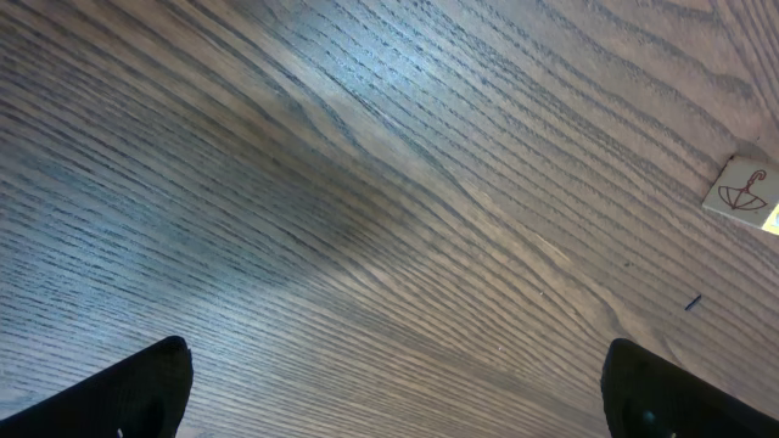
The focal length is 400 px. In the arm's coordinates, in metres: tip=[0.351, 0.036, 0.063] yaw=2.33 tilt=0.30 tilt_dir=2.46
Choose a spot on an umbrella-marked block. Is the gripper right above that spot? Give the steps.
Umbrella-marked block: pixel (743, 196)
Going straight down, the gripper lands at: (335, 231)
Error right in the image ≈ 0.204 m
Error up in the image ≈ 0.002 m
Image right, in the arm's axes = (cos(yaw), sin(yaw)) = (cos(2.33), sin(2.33)) = (-0.688, 0.725)
Image up, in the arm's axes = (-sin(yaw), cos(yaw)) = (-0.725, -0.688)
Move = error right × image right + error up × image up = 0.204 × (-0.688, 0.725) + 0.002 × (-0.725, -0.688) = (-0.142, 0.147) m
Goal = tip + move = (0.351, 0.036) + (-0.142, 0.147) = (0.209, 0.183) m
Length of the move = √((-0.142)² + 0.147²) = 0.204 m
Lined up (within 0.02 m)? 0.204 ≥ 0.02, so no
